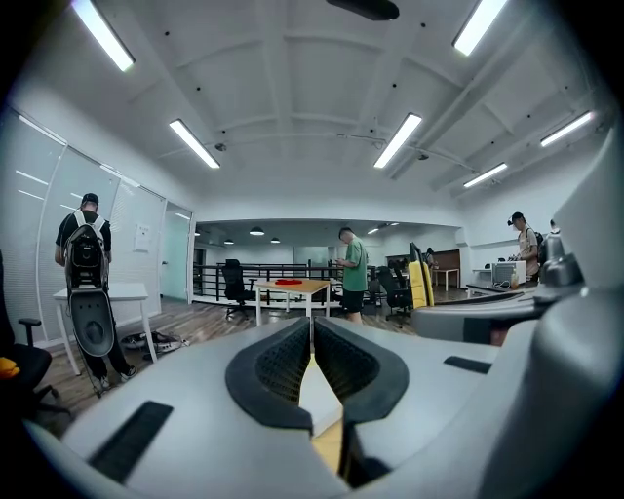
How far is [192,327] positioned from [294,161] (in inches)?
166.85

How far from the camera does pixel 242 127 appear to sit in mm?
2290

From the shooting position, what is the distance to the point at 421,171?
3283 mm

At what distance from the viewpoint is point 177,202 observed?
8.546ft

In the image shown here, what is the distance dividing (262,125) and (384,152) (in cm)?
232.5

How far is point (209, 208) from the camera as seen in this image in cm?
334.6

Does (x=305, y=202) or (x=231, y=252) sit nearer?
(x=305, y=202)

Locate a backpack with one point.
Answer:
(86,254)

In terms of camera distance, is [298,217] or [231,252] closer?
[298,217]

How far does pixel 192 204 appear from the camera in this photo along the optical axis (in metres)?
3.112

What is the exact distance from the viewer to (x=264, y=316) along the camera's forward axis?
2.675m

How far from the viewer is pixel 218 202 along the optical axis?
3370mm

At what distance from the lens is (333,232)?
5.136 metres

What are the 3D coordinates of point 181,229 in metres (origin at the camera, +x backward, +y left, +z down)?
(-2.990, 3.238, -0.452)

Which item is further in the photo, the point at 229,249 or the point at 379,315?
the point at 229,249

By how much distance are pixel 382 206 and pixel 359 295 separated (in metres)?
2.762

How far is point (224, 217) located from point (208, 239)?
2.360m

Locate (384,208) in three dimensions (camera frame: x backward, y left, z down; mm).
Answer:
(-3575, -1924, -1038)
